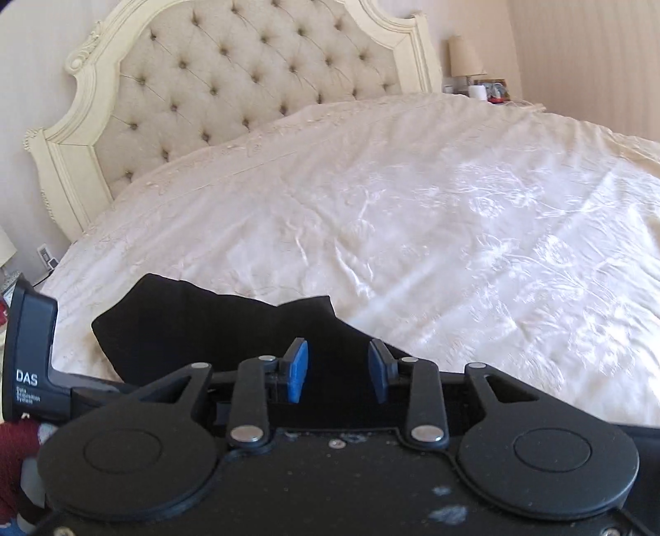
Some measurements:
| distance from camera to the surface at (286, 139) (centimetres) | 80.6 |
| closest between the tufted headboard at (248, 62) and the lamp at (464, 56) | tufted headboard |
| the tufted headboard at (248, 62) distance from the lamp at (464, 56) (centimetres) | 112.9 |
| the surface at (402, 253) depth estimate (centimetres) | 37.5 |
